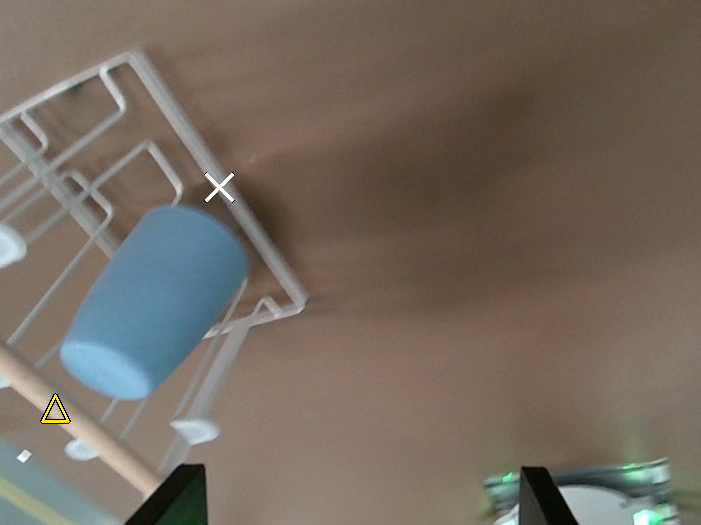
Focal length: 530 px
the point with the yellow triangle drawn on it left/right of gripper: Left.
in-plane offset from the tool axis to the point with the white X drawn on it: 0.12 meters left, 0.11 meters up.
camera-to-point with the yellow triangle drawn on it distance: 0.30 meters.
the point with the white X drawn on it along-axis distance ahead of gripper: 0.24 meters.
